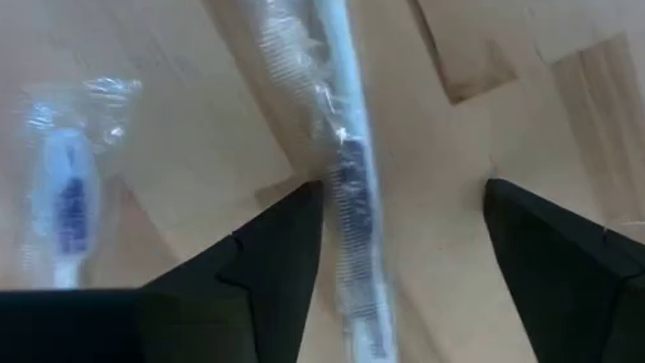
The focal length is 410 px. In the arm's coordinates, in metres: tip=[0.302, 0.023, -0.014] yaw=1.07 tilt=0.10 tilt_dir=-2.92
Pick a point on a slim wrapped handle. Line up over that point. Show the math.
Slim wrapped handle: at (345, 160)
Going straight down, the gripper lands at: (414, 199)
Offset right in the image ≈ -0.018 m
Offset up in the image ≈ 0.012 m
Image right, in the arm's axes = (cos(yaw), sin(yaw)) = (cos(1.07), sin(1.07)) = (0.480, 0.877)
Image up, in the arm's axes = (-sin(yaw), cos(yaw)) = (-0.877, 0.480)
Move = offset right × image right + offset up × image up = -0.018 × (0.480, 0.877) + 0.012 × (-0.877, 0.480) = (-0.019, -0.010) m
New position = tip + move = (0.302, 0.023) + (-0.019, -0.010) = (0.283, 0.013) m
Length of the move = √((-0.019)² + (-0.010)²) = 0.021 m
Lined up before the move (within 0.02 m)? 0.021 ≥ 0.02, so no
